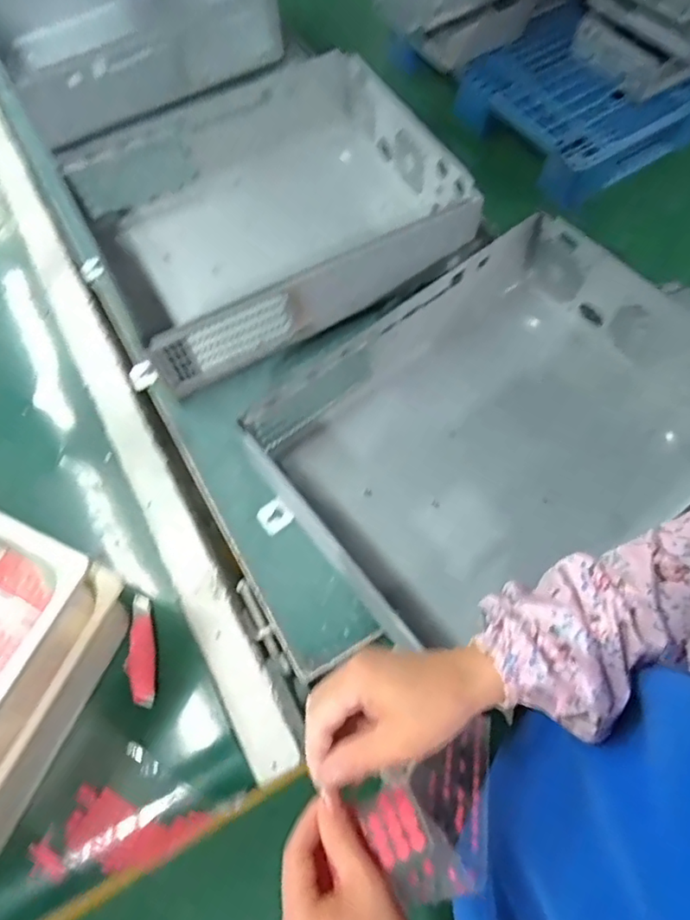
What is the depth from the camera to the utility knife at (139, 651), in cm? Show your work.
Edge pixels: (141, 594), (141, 706)
True span parallel to the image plane ≈ 11.4 cm
Apparent span = 706 - 594 = 112 px
Focal length ≈ 570 px
Distance = focal length · true span / apparent span = 570 · 11.4 / 112 = 58.0 cm
